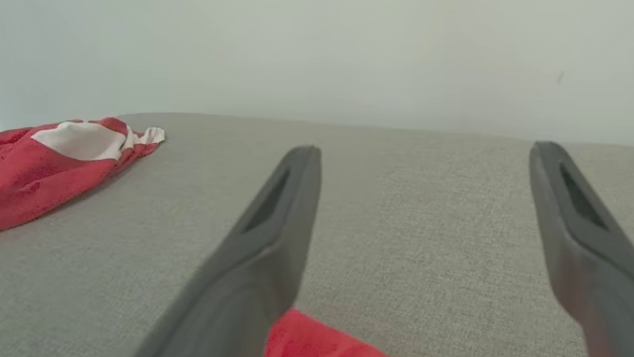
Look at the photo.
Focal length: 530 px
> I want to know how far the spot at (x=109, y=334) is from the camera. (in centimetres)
approximately 35.1 centimetres
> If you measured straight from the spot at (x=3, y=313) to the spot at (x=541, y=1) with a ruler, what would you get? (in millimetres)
approximately 515 millimetres
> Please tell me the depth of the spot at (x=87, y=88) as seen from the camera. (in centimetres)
approximately 100.1 centimetres
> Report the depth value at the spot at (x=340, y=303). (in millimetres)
approximately 314 millimetres
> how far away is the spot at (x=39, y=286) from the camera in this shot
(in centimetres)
approximately 41.7 centimetres
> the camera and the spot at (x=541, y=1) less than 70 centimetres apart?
yes
